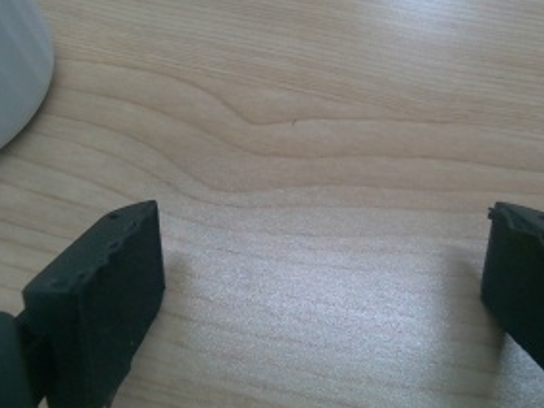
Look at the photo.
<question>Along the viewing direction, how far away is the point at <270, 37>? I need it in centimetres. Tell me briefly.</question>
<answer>Approximately 14.7 cm.</answer>
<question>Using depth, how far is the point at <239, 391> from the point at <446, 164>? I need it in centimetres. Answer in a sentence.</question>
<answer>I'd say 8.4 cm.</answer>
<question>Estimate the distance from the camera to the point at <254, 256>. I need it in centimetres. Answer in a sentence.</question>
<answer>It's 11.0 cm away.</answer>
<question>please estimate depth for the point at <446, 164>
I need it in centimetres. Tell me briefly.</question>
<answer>Roughly 12.1 cm from the viewpoint.</answer>
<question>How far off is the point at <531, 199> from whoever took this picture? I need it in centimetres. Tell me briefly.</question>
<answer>Depth: 11.5 cm.</answer>
